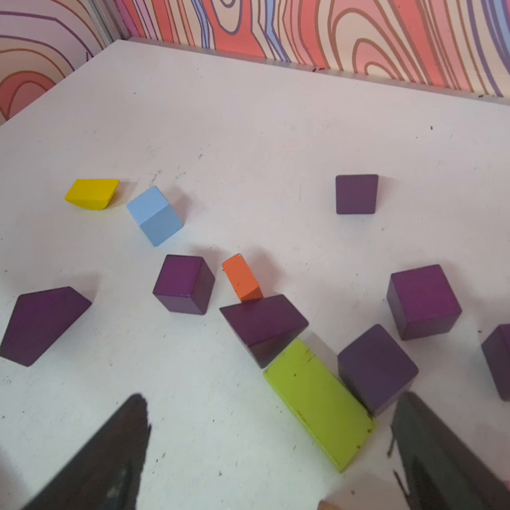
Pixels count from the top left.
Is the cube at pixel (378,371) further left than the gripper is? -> no
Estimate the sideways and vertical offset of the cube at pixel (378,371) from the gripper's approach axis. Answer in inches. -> right by 2.2 inches / down by 2.1 inches
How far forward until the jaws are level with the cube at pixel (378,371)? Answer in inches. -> around 2.3 inches
